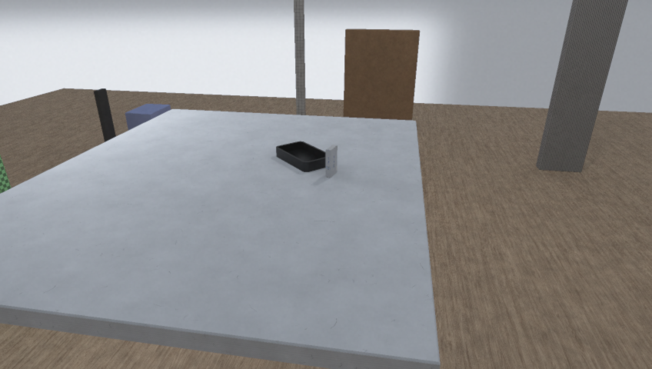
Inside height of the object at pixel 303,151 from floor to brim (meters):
0.018 m
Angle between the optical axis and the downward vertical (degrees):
66°
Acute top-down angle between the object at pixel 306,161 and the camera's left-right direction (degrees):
54°
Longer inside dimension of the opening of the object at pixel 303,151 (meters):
0.120 m
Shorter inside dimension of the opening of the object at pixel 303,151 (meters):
0.066 m
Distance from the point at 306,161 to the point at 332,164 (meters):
0.060 m
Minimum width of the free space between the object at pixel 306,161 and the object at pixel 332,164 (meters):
0.027 m
